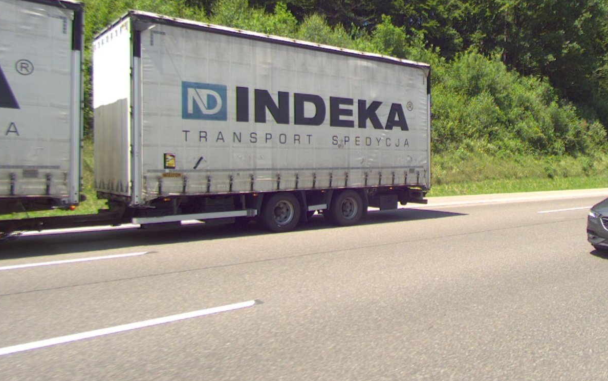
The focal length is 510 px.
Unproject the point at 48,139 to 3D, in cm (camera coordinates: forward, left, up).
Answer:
(848, 398, 78)

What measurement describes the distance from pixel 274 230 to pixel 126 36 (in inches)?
195

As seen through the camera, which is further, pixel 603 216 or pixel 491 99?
pixel 491 99

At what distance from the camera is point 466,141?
32.2 m

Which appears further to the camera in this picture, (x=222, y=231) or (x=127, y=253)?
(x=222, y=231)

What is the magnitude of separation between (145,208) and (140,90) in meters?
2.17

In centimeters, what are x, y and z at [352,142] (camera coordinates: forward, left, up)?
(1190, -115, 109)

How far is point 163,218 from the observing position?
9574 millimetres

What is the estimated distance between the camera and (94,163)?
29.2ft

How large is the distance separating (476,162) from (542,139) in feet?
32.9

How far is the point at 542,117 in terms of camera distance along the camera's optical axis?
1541 inches

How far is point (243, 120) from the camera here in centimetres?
1033

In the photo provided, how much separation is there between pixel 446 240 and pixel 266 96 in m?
4.59

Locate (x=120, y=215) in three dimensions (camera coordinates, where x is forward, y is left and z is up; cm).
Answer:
(1024, 348, -43)

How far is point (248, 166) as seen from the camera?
1040cm

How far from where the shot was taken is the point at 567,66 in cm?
4777

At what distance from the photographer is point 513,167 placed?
106 feet

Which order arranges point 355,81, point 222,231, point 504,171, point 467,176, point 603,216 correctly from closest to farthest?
point 603,216 < point 222,231 < point 355,81 < point 467,176 < point 504,171

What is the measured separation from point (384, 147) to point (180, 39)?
17.8ft

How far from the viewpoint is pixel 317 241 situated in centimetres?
949

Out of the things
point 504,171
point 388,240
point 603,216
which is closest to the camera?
point 603,216

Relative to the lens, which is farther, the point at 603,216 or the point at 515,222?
the point at 515,222

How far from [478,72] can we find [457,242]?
30.4m
